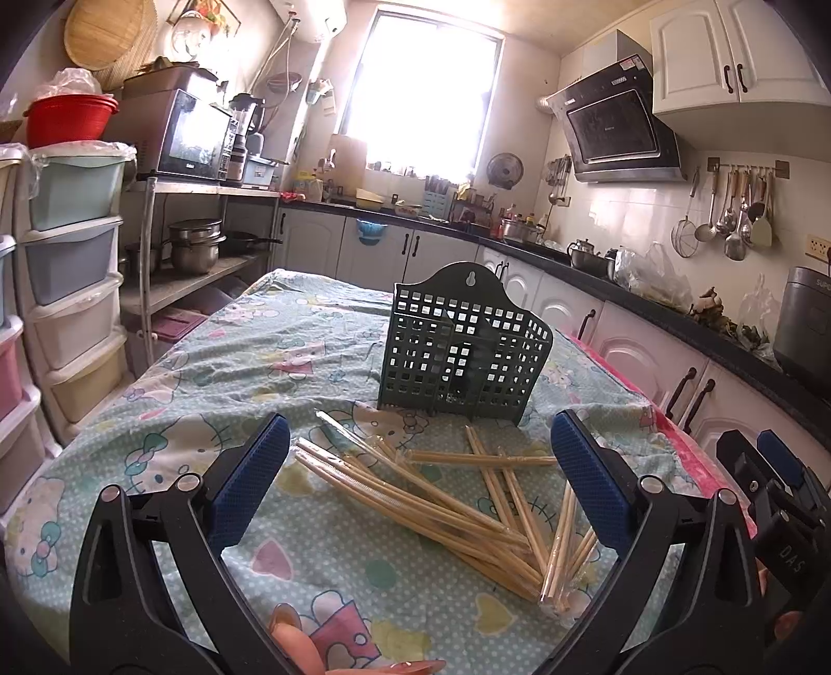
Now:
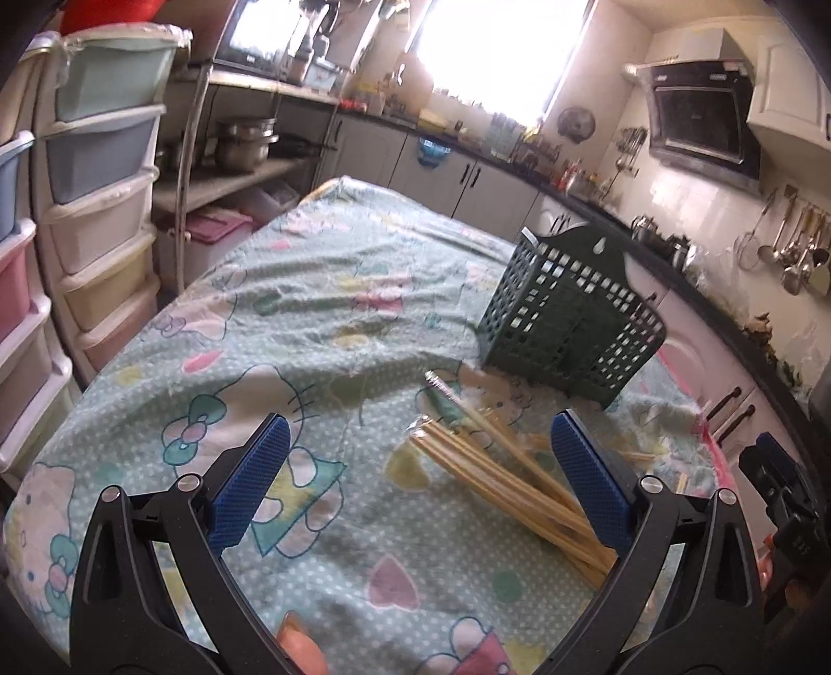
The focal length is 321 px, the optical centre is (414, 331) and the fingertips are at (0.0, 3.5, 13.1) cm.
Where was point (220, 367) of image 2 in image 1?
[164, 416]
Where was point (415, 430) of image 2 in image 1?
[298, 452]
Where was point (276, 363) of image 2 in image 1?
[202, 412]
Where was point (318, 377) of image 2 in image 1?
[231, 420]
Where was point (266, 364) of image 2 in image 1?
[195, 413]
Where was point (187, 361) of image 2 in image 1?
[143, 414]
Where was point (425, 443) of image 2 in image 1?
[310, 462]
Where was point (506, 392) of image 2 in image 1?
[399, 422]
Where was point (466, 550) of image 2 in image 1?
[337, 540]
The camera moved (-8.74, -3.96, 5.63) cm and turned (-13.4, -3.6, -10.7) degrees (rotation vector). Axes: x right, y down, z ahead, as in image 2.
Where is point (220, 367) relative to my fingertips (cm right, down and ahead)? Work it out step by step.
Match in image 1: (164, 416)
Lens distortion: too large to triangulate
Depth by eye ≈ 16.9 cm
Right of the camera ≈ -11.8 cm
Down from the camera ≈ 2.2 cm
From the fingertips = (right, down, depth) - fingertips = (-11.8, 2.2, 16.9) - (0.0, 3.5, 13.1) = (-11.8, -1.3, 3.8) cm
Between the fingers? no
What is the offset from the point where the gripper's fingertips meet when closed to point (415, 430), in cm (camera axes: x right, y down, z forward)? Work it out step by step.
Match in image 1: (298, 452)
Lens distortion: too large to triangulate
Depth by eye ≈ 19.8 cm
Right of the camera ≈ 0.0 cm
Down from the camera ≈ 6.3 cm
From the fingertips = (right, down, depth) - fingertips = (0.0, 6.3, 19.8) - (0.0, 3.5, 13.1) = (0.0, 2.8, 6.7) cm
Between the fingers? no
